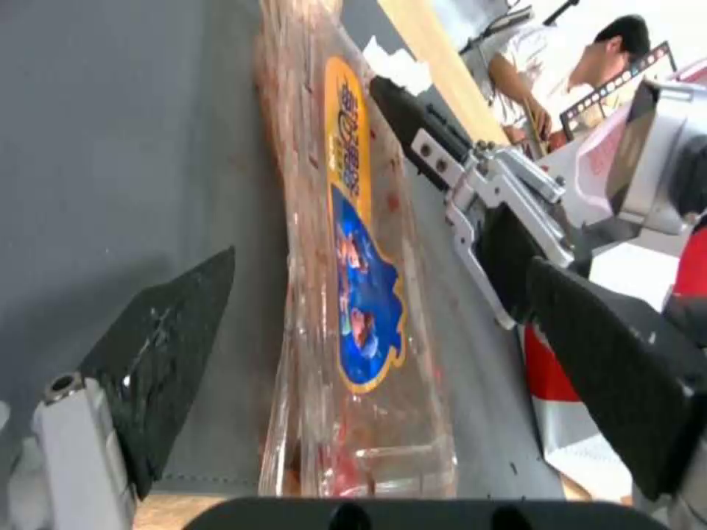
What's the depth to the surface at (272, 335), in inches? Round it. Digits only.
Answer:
6
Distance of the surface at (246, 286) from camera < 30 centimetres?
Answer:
yep
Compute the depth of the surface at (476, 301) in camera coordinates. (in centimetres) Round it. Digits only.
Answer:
34
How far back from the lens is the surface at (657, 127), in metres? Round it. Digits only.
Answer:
0.13
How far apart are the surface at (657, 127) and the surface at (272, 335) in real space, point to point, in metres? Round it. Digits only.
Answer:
0.16
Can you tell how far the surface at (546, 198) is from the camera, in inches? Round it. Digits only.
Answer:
7
